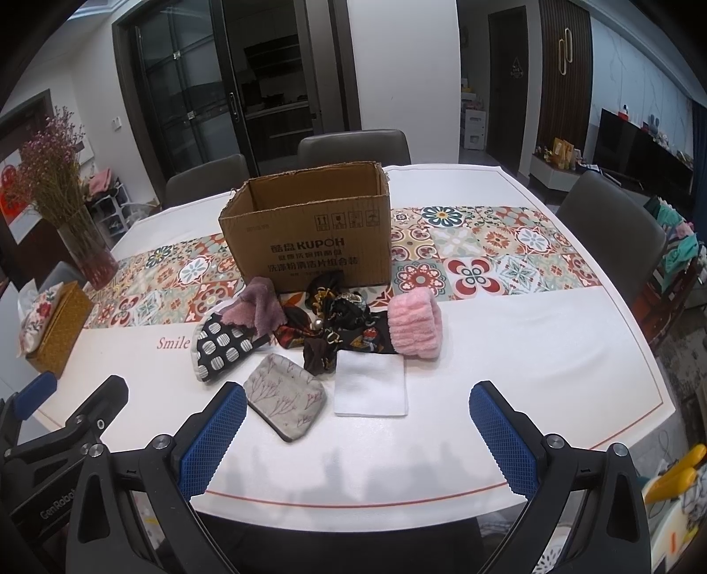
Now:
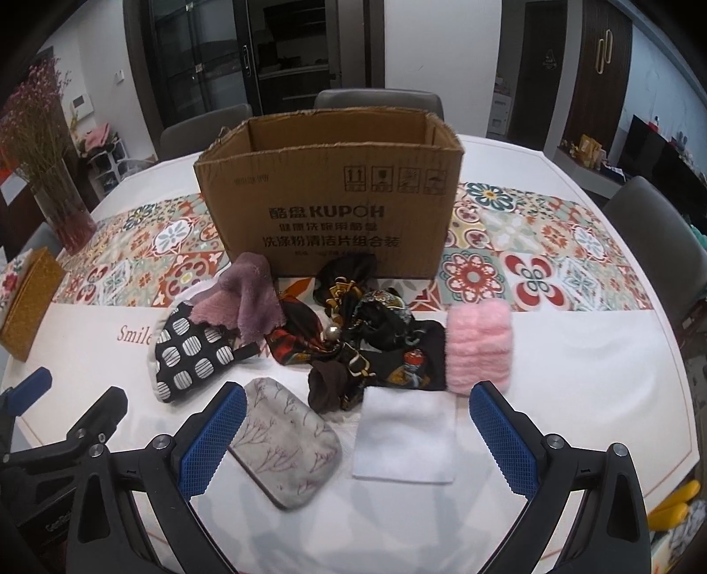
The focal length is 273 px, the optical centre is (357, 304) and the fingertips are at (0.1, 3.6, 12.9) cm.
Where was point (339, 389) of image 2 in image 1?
[321, 353]
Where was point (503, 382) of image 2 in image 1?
[430, 341]
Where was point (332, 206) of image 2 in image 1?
[310, 241]
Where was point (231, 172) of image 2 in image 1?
[244, 223]
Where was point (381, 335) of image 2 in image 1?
[347, 320]
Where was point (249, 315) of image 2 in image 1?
[262, 317]
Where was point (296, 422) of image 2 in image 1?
[295, 376]
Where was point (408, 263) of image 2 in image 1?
[367, 274]
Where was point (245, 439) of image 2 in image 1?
[262, 396]
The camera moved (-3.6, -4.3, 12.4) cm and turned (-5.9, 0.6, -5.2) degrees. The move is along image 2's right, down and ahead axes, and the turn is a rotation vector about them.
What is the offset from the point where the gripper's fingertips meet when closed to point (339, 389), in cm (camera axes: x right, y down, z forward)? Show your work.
Match in image 1: (321, 353)
Lens distortion: small
With the camera's turn undone = (321, 353) rotated by (5.9, -0.6, 5.2) degrees = (316, 321)
Shift in y = 321 − 389 = -68 px
Pixels from centre = 321 − 304 = 17 px
Depth = (focal length × move down − pixels from centre × move ahead) ÷ shift = (273 × (-4.3) − 17 × 12.4) ÷ (-68) = (-1173.9 − 210.8) ÷ (-68) = -1384.7 ÷ (-68) = 20.4 cm
Right of the camera ≈ -1.4 cm
Down from the camera ≈ 6.6 cm
From the fingertips = (right, down, depth) − fingertips = (-1.4, 6.6, 20.4) − (0.1, 3.6, 12.9) = (-1.5, 3.0, 7.5) cm
Is that point where the fingertips would close? no
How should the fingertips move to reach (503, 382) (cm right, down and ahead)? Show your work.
Match in image 1: (430, 341)
Lens distortion: too large to triangulate
Depth by eye ≈ 18.6 cm
Right of the camera ≈ 11.4 cm
Down from the camera ≈ 6.1 cm
From the fingertips = (right, down, depth) − fingertips = (11.4, 6.1, 18.6) − (0.1, 3.6, 12.9) = (11.3, 2.5, 5.7) cm
Is that point where the fingertips would close? no
